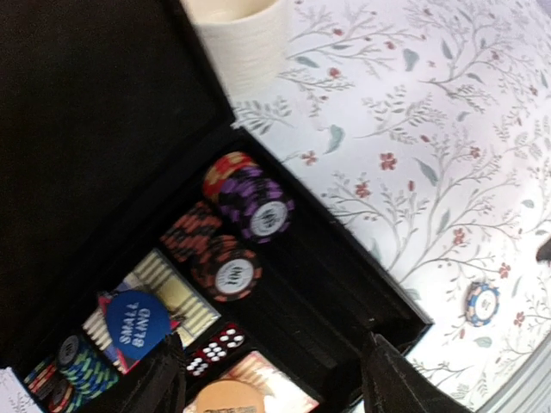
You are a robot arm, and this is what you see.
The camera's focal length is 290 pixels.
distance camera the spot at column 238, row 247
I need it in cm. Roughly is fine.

19 cm

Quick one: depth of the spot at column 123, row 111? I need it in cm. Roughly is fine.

14 cm

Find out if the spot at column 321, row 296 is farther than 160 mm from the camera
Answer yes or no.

yes

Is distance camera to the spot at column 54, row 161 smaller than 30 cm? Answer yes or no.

yes

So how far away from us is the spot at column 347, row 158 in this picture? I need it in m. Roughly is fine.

0.23 m

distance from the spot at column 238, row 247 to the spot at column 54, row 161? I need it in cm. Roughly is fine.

12 cm

